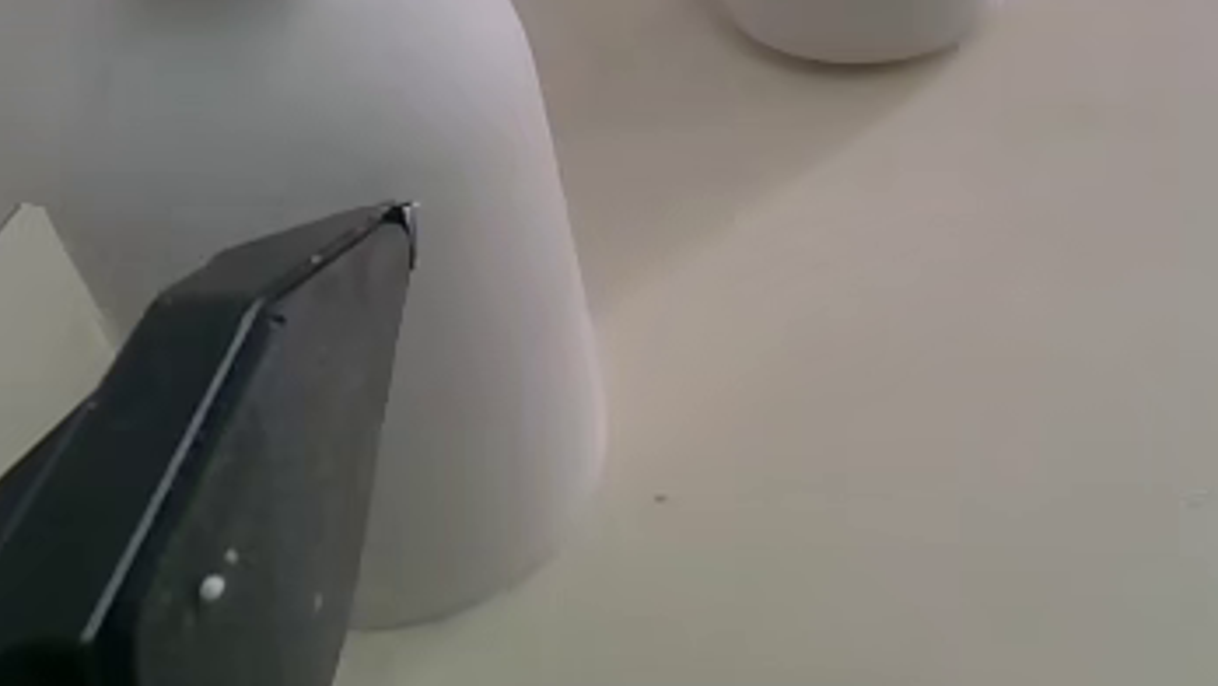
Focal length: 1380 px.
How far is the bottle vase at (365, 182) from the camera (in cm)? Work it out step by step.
Actual size: about 7.6 cm
Endpoints: (63, 245), (550, 145)
Size in the image = sqrt((550 - 63)^2 + (245 - 145)^2) = 497 px
Depth = focal length * actual size / size in the image = 1380 * 7.6 / 497 = 21.1 cm
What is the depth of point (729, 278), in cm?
31.2
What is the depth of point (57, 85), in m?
0.199
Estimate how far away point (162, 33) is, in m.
0.188
